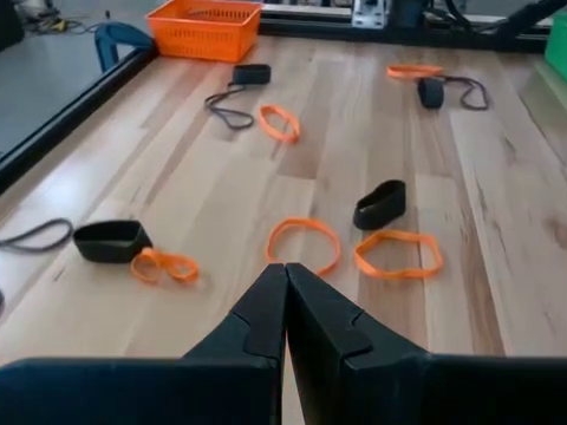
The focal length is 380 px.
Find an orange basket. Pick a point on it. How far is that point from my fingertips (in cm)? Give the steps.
Where the fingertips would meet: at (288, 282), depth ≈ 11.0 cm
Orange basket: at (204, 30), depth ≈ 53.0 cm
Forward = object depth - fingertip depth = 53.0 - 11.0 = 42.0 cm
Right of the fingertips ≈ -7.7 cm
Down from the fingertips ≈ -27.8 cm
Total distance = √(forward² + right² + down²) = √(42.0² + (-7.7)² + (-27.8)²) = 51.0 cm
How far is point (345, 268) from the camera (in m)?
0.28
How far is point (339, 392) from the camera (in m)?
0.06
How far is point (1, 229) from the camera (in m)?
0.31
